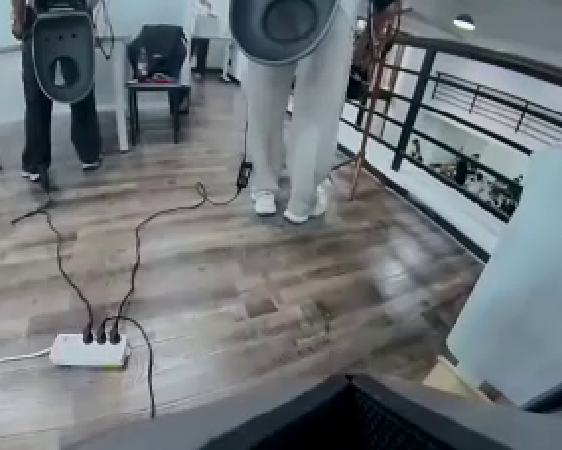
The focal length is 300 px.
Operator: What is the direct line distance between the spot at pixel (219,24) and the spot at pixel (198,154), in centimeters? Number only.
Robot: 366.7
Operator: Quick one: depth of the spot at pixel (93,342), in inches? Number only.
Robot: 30.2
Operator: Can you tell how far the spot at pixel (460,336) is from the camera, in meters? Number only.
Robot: 0.342
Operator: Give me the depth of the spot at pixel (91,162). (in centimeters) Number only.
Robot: 171.1
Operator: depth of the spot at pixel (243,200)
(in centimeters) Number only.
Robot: 154.6
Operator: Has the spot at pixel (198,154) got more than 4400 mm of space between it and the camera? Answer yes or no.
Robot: No.
